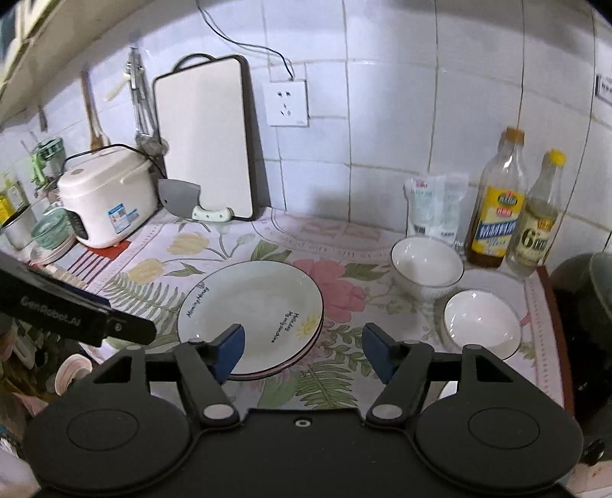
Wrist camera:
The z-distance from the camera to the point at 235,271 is 45.0 cm.
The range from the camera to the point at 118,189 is 56.5 cm.
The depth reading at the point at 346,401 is 31.9 cm.
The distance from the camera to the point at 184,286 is 49.8 cm.
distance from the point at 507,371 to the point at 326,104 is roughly 51.4 cm
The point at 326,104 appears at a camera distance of 46.2 cm.
